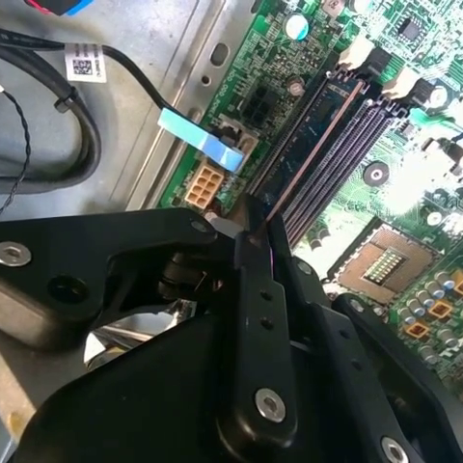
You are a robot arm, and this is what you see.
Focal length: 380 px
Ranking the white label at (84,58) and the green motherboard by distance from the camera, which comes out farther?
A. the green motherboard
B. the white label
A. the green motherboard

